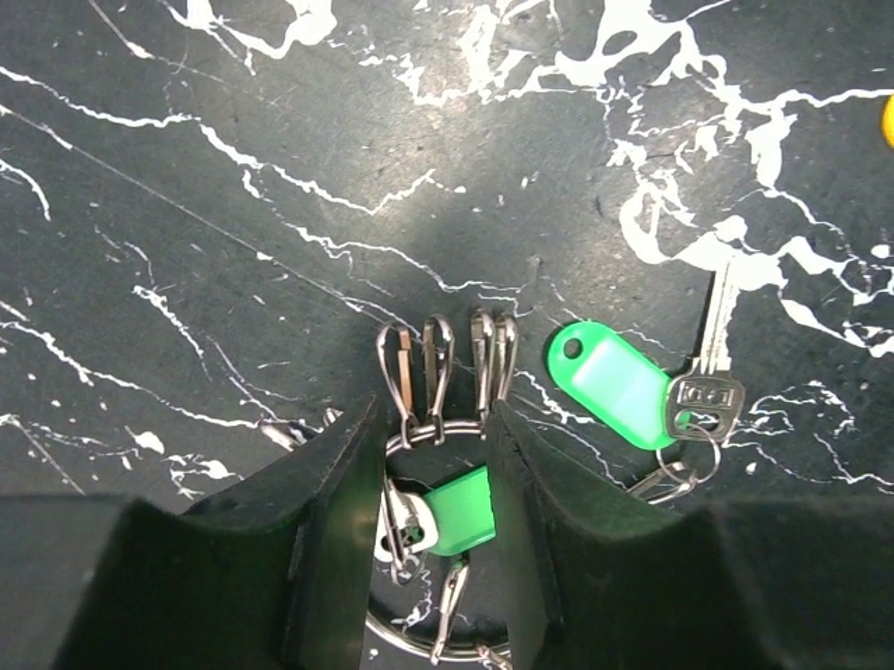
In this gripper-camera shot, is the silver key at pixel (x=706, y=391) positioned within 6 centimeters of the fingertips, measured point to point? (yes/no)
no

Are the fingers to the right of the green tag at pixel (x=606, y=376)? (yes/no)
no

